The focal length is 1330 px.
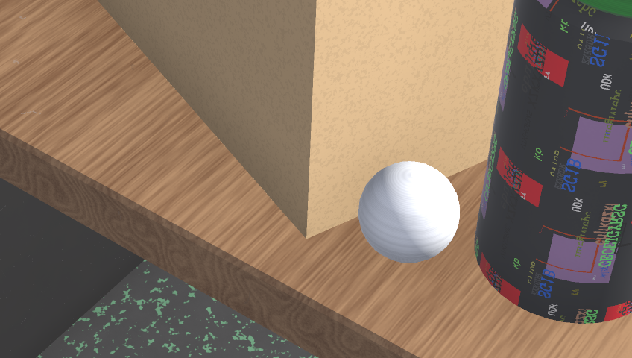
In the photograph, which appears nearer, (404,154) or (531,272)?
(531,272)

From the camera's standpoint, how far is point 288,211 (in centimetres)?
51.6

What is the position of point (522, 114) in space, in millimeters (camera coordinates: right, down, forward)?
(67, -21, 433)

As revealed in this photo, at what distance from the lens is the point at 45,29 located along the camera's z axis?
0.601 m

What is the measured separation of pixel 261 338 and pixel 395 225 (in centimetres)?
101.7

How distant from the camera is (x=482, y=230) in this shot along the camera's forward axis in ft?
1.593

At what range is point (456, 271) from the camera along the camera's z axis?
0.501 m

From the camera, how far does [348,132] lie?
48.5 centimetres

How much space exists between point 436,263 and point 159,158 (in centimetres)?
12.2

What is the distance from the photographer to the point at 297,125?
48.1 cm

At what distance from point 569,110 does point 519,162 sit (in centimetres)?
3.5

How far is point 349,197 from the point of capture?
510 millimetres

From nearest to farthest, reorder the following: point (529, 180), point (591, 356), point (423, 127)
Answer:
point (529, 180) < point (591, 356) < point (423, 127)

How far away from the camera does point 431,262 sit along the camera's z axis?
504 millimetres

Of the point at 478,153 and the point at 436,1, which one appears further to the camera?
the point at 478,153

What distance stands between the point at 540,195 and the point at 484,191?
0.038 metres

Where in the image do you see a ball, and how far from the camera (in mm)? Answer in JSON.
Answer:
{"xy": [408, 212], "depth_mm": 478}

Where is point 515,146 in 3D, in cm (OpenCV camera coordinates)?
(6.6, -1.1, 44.3)
